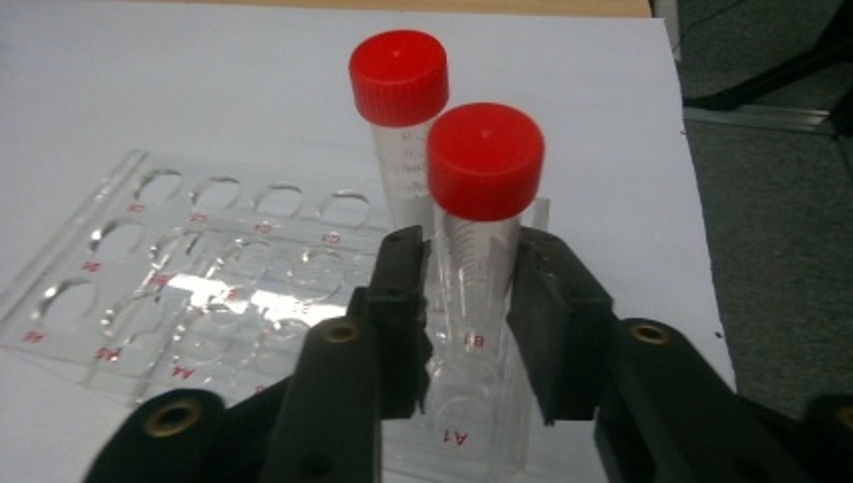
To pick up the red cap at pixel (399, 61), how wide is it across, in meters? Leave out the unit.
0.019
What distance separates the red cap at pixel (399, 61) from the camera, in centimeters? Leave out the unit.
8.9
